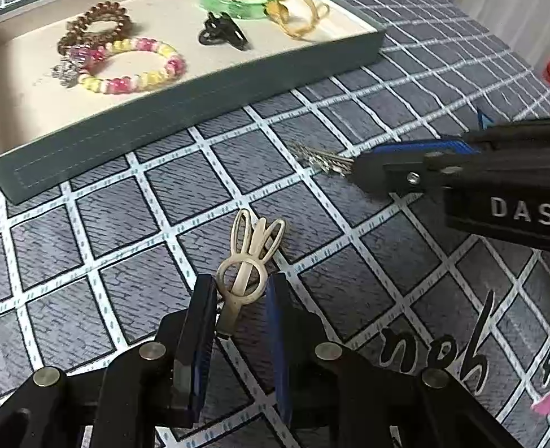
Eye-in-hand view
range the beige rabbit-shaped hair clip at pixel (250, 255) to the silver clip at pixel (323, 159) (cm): 8.6
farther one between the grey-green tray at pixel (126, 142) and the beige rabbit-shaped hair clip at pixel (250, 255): grey-green tray
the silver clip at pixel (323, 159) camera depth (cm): 19.5
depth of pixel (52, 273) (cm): 13.3
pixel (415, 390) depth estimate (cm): 7.1
